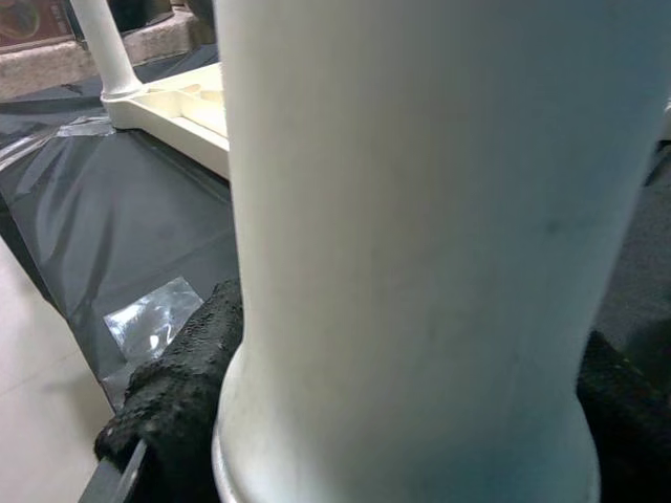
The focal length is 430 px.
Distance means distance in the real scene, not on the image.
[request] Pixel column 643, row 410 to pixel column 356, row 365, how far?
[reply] 44 millimetres.
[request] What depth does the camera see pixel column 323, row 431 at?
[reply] 59 millimetres.
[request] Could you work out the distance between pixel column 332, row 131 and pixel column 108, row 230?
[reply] 314 millimetres.
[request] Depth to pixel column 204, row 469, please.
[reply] 60 millimetres.
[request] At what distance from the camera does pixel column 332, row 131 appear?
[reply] 46 millimetres.
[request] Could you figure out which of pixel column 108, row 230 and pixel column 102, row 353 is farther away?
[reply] Pixel column 108, row 230.
